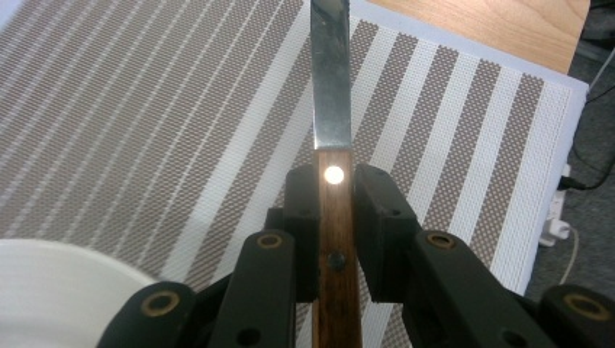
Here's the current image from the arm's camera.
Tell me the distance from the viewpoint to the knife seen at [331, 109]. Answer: 3.8 inches
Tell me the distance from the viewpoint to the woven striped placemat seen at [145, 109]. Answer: 6.5 inches
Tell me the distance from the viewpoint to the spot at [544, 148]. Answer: 6.0 inches
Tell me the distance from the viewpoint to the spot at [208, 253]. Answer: 5.7 inches
